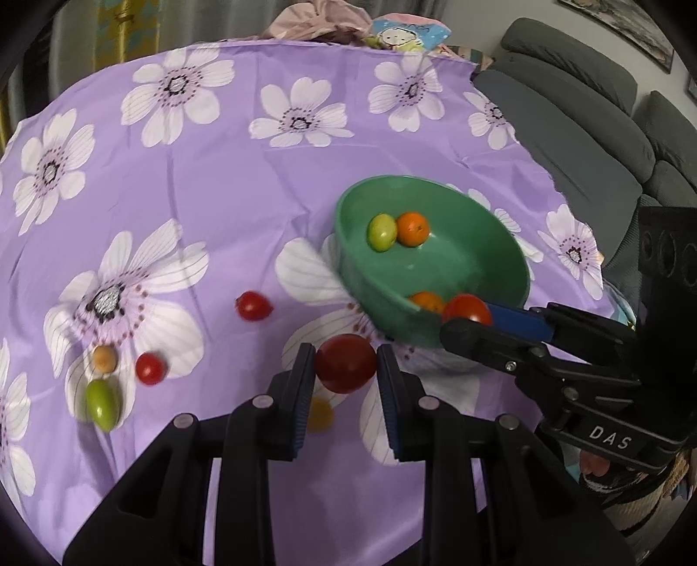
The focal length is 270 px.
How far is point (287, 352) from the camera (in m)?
0.222
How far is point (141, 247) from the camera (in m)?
0.251
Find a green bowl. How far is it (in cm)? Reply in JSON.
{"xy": [470, 252], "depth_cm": 31.9}
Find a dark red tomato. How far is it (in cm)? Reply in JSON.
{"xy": [347, 360], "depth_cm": 10.9}
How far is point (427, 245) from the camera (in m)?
0.334
